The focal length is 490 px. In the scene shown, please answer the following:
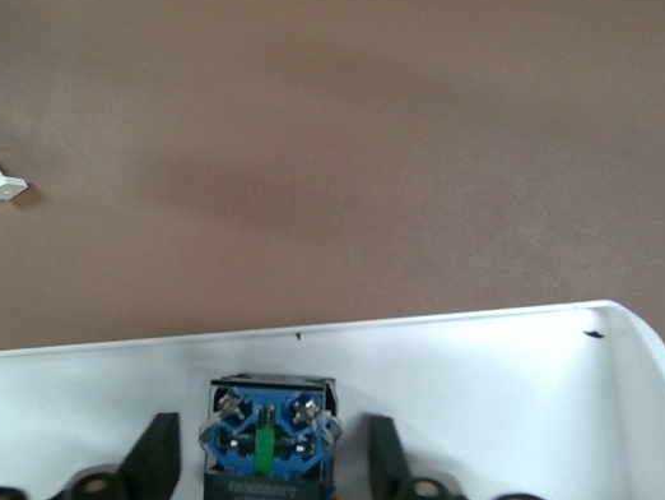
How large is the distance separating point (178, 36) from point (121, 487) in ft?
1.251

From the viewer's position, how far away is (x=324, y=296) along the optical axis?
0.373 metres

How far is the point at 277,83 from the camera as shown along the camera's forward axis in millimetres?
391

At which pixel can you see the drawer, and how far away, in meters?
(510, 383), 0.160 meters

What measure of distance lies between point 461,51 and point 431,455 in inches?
12.36

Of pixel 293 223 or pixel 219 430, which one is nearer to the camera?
pixel 219 430

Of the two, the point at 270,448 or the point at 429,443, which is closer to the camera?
the point at 270,448

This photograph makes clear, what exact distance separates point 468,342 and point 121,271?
31.4 centimetres

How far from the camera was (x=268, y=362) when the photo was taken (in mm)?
167

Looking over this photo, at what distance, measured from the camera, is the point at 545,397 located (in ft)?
0.518

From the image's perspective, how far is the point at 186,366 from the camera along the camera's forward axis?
0.173 m

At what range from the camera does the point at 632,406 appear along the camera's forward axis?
14.5 cm

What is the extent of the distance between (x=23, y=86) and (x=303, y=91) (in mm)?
248

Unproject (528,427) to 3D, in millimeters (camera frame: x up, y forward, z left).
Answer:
(-57, 159, -62)

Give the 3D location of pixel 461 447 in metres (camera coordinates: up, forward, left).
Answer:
(-0.064, 0.161, -0.042)

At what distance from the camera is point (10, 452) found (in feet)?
0.649

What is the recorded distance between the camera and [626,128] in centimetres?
36.2

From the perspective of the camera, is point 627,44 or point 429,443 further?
point 627,44
